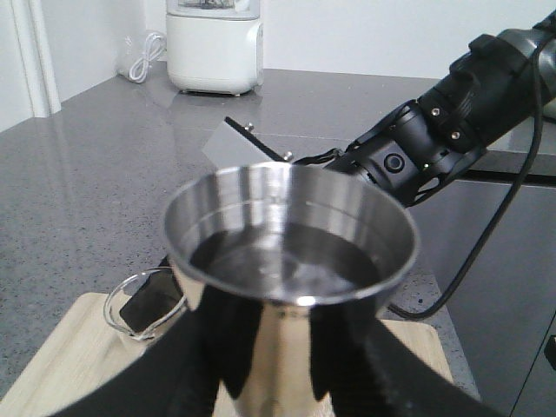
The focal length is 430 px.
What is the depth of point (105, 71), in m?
0.942
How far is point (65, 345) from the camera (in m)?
0.284
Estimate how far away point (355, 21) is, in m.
1.130
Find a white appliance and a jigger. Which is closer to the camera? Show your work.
White appliance: at (215, 43), depth ≈ 83.8 cm
Jigger: at (291, 234), depth ≈ 11.2 cm
Depths: 11.2 < 83.8
Closer to the camera: jigger
